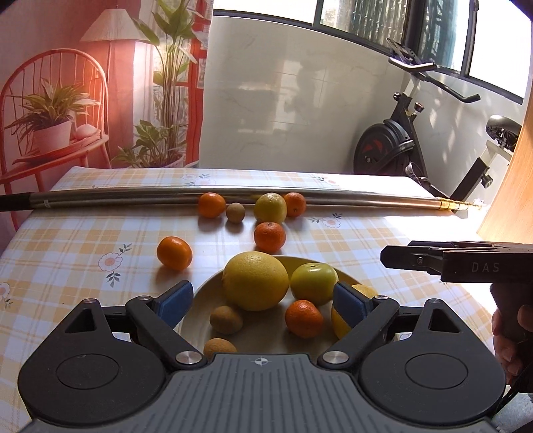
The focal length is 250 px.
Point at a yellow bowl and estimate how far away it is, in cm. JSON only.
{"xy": [203, 289], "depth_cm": 21.4}
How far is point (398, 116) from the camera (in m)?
1.089
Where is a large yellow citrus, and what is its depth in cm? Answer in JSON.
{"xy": [255, 280], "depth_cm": 20.4}
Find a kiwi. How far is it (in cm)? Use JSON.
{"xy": [236, 212], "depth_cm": 33.9}
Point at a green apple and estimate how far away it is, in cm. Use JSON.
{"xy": [314, 283], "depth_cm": 22.0}
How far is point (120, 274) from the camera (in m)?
0.242
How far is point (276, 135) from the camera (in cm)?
143.3
